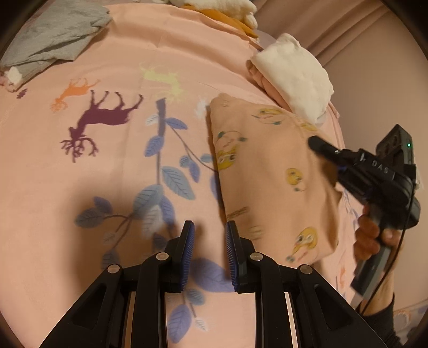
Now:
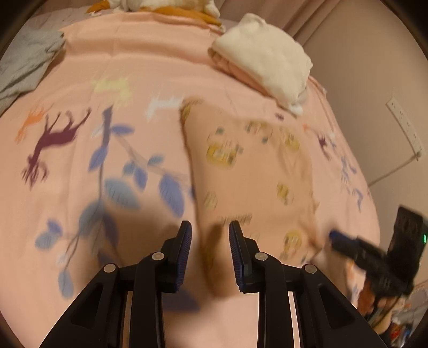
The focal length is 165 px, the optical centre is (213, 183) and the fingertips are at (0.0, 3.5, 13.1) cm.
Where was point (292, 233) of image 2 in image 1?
[307, 231]
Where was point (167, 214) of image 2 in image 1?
[216, 206]
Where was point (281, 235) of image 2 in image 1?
[295, 235]
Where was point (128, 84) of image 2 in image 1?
[177, 81]
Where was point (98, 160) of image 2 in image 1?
[155, 147]
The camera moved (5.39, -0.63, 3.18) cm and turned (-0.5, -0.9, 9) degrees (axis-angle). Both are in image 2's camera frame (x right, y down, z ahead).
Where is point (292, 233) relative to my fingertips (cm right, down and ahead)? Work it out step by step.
Match in image 1: (307, 231)
Lens distortion: too large to triangulate
Depth by eye ≈ 18.1 cm
Right of the camera ≈ 9.8 cm
Down from the camera ≈ 6.1 cm
Offset = (right, down, depth) − fingertips = (9.8, 6.1, 18.1) − (0.0, 3.5, 13.1) = (9.8, 2.6, 5.0) cm
Between the fingers? no
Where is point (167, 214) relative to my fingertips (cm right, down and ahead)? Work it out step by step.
Match in image 1: (216, 206)
Lens distortion: small
With the camera's turn undone = (216, 206) rotated by (0.5, 0.9, -9) degrees = (222, 204)
Disparity in x = 222 − 167 = 55 px
Pixels from centre = 222 − 213 = 9 px
Depth = (focal length × move right − pixels from centre × move ahead) ÷ disparity = (165 × 5.39 − 9 × 3.18) ÷ 55 = (889.35 − 28.62) ÷ 55 = 860.73 ÷ 55 = 15.6 cm
Right of the camera ≈ -4.6 cm
Down from the camera ≈ 3.0 cm
Offset = (right, down, depth) − fingertips = (-4.6, 3.0, 15.6) − (0.0, 3.5, 13.1) = (-4.6, -0.5, 2.5) cm
Between the fingers? no
